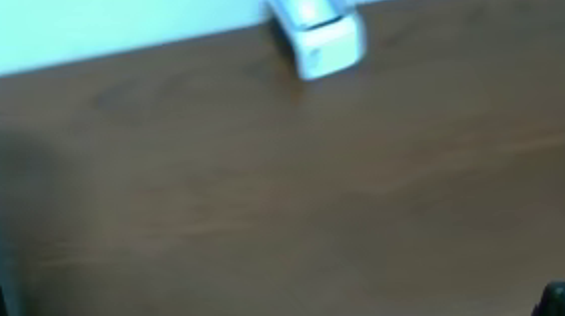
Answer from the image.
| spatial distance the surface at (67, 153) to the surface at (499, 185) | 49 centimeters |
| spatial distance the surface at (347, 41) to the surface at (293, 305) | 35 centimeters |
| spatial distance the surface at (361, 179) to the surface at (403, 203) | 5 centimeters |
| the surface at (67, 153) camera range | 76 centimeters |
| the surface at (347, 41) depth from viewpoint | 81 centimeters |
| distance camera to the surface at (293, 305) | 63 centimeters |
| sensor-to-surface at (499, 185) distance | 72 centimeters |
